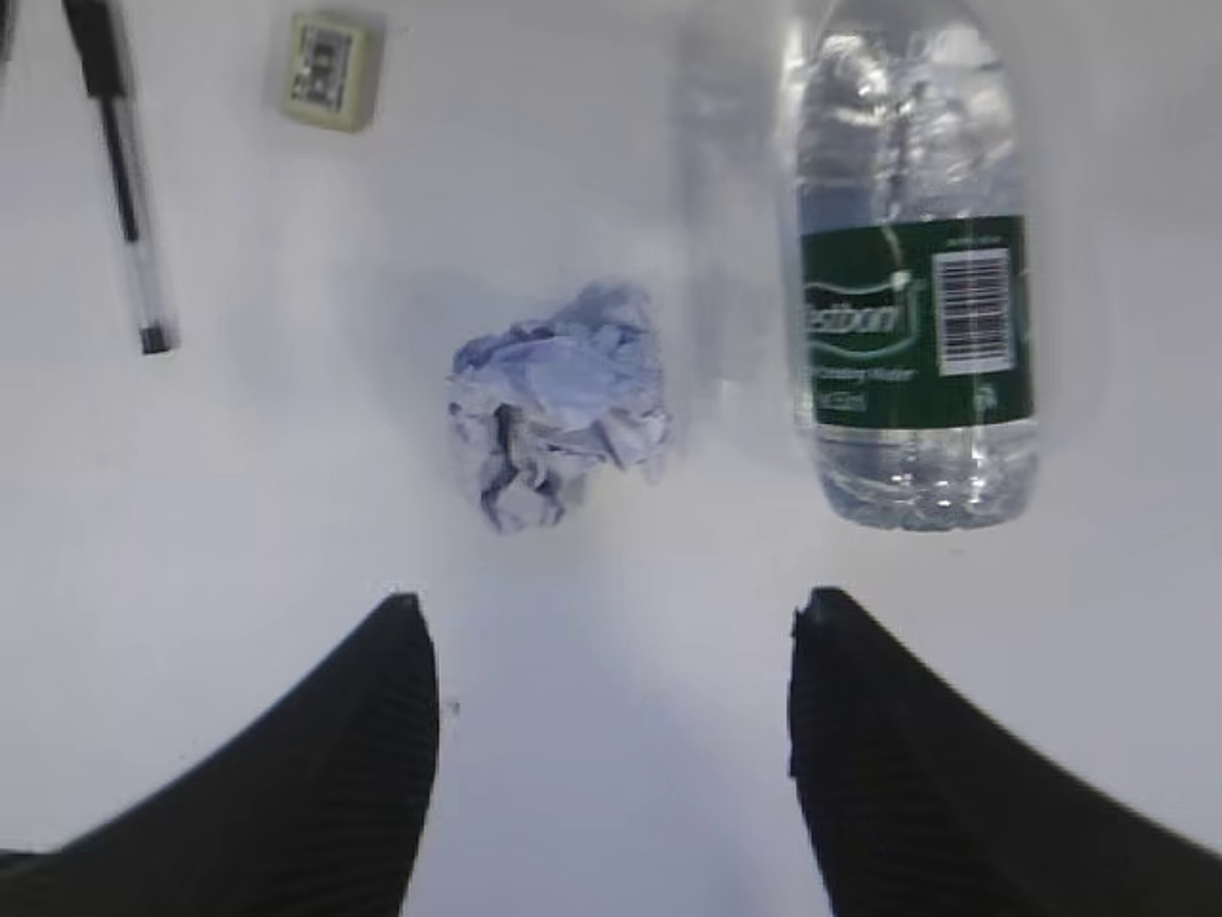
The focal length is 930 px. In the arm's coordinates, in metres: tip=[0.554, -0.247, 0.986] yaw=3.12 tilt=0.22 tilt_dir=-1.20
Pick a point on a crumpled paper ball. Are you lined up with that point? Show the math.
Crumpled paper ball: pixel (558, 402)
Where the gripper would land: (640, 405)
Offset right in the picture: about -0.020 m
Offset up in the picture: about 0.004 m
Picture right, in the arm's axes = (cos(yaw), sin(yaw)) = (cos(3.12), sin(3.12)) = (-1.000, 0.022)
Picture up, in the arm's axes = (-sin(yaw), cos(yaw)) = (-0.022, -1.000)
Move = offset right * picture right + offset up * picture up = -0.020 * (-1.000, 0.022) + 0.004 * (-0.022, -1.000) = (0.020, -0.004) m
New position = tip + move = (0.554, -0.247) + (0.020, -0.004) = (0.574, -0.251) m
Length of the move = sqrt(0.020^2 + (-0.004)^2) = 0.02040 m
Lined up (within 0.02 m)? 0.02040 >= 0.02, so no
